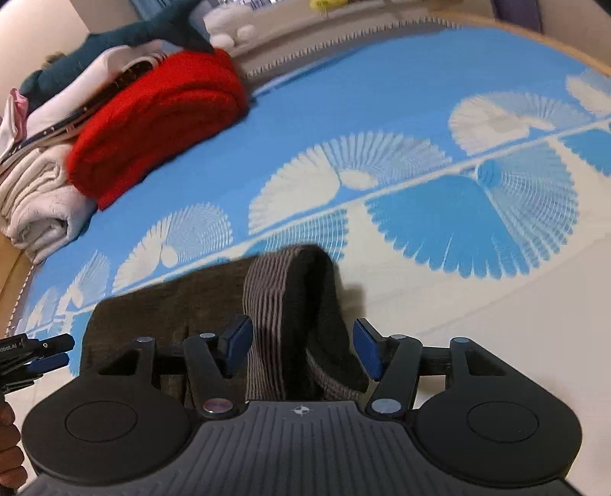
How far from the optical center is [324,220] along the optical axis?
0.323 meters

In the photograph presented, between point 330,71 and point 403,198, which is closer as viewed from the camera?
point 403,198

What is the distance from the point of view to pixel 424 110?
384 mm

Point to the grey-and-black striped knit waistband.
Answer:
[294,301]

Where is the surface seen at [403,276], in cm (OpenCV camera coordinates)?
(8.8, 1.8, 24.3)

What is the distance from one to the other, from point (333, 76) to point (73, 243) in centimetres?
95.6

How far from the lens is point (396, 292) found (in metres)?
0.237

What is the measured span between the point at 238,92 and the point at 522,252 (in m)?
0.688

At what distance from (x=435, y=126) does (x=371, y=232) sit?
21.2cm

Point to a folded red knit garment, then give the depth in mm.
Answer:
[153, 122], 577 mm

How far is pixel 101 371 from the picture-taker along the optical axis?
0.215 feet

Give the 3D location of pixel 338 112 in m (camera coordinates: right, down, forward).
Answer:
(0.062, -0.265, 0.477)

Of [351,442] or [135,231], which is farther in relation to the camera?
[135,231]

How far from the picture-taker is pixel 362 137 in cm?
39.7

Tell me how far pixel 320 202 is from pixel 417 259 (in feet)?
0.478

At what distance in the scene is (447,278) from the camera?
8.81 inches

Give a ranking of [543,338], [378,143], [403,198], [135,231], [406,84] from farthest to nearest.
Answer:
[135,231], [406,84], [378,143], [403,198], [543,338]

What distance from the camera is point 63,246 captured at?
2.493 ft

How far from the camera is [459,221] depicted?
0.250m
